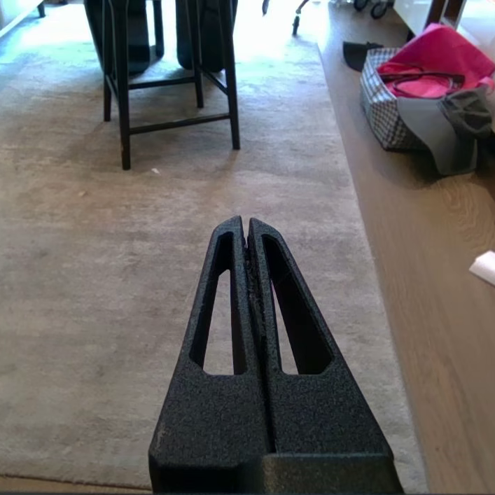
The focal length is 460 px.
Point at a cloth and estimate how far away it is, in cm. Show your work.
Position in the image: (437, 53)
Opposite edges: (388, 60), (491, 60)
Span in the image = 491 − 388 = 103 px
Physical span ≈ 37.6 cm
Distance from the camera = focal length × physical span / span in the image = 460 × 37.6 / 103 = 167.9 cm
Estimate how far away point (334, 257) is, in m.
1.185
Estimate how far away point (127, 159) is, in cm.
147.8
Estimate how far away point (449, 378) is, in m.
0.922
